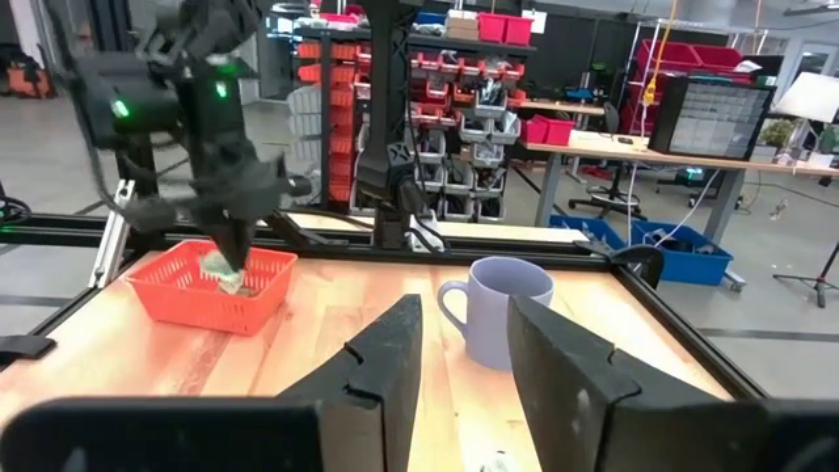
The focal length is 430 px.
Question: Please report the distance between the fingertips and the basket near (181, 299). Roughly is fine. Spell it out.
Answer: Forty-three centimetres

